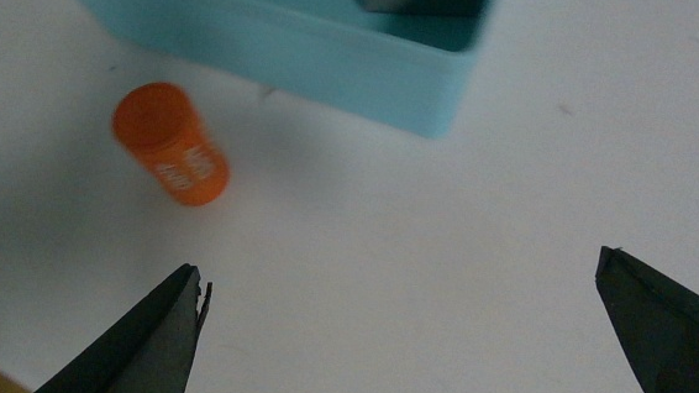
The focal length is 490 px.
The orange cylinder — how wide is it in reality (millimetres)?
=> 42 mm.
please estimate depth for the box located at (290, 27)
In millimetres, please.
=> 284 mm.
